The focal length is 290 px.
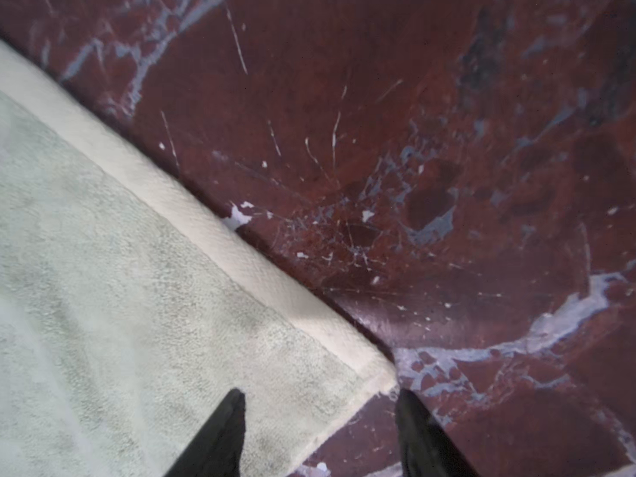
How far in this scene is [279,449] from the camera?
0.470ft

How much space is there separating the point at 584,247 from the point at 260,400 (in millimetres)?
144

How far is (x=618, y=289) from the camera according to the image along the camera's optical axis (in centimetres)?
10.8

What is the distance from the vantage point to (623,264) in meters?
0.105

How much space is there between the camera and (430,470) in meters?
0.068

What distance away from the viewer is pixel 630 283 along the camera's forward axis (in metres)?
0.107

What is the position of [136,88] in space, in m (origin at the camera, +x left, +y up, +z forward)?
(0.067, 0.052, 0.106)

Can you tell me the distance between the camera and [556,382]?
120 millimetres

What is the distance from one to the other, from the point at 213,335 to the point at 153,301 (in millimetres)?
30

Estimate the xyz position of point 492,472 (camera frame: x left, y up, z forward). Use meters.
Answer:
(-0.080, -0.100, 0.134)

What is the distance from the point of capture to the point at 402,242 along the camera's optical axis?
4.38 inches

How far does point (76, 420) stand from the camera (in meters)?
0.152

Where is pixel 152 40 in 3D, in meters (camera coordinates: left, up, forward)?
(0.058, 0.065, 0.102)

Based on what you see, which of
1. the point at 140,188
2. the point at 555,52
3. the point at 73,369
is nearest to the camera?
the point at 555,52

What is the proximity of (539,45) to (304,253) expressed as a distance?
100 millimetres

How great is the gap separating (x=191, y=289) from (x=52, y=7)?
108mm

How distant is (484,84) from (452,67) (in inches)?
0.47

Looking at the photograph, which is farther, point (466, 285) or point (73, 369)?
point (73, 369)

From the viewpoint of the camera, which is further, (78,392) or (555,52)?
(78,392)

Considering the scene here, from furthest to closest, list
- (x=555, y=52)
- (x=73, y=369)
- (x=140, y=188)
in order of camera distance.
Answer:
(x=73, y=369)
(x=140, y=188)
(x=555, y=52)

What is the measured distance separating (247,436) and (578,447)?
0.486ft

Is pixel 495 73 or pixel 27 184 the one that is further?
pixel 27 184

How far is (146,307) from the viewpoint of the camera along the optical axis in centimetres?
13.0
